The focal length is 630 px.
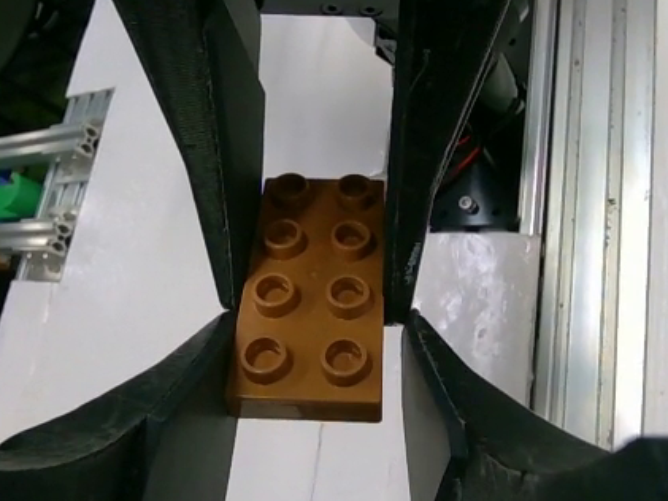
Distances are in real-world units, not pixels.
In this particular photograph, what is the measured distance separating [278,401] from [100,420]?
4.5 centimetres

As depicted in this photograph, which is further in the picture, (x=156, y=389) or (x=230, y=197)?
(x=230, y=197)

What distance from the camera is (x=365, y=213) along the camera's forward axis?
15.1cm

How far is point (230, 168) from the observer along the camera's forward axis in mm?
131

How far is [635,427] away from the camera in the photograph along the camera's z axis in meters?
0.363

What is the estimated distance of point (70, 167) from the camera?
728 millimetres

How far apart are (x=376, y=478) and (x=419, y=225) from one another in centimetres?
34.4

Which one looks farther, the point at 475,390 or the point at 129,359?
the point at 129,359

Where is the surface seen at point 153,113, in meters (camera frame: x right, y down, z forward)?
(-0.198, -0.151, 0.685)

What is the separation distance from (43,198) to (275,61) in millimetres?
335

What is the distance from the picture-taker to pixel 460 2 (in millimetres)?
102

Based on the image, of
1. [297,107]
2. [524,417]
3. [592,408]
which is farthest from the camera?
[297,107]

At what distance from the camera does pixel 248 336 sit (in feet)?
0.430

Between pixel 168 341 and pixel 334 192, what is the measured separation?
0.452 metres

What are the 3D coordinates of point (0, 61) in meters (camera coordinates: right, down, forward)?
(-0.988, -0.562, 1.846)

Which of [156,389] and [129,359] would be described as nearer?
[156,389]

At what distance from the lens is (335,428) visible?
460mm

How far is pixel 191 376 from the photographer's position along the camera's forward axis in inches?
4.00

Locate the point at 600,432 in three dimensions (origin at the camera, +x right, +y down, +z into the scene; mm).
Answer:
(163, 111, 375)

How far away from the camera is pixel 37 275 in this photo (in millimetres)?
699

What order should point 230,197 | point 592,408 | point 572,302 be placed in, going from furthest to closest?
point 572,302, point 592,408, point 230,197

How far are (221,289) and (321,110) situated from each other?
446 mm

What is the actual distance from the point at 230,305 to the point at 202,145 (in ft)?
0.125
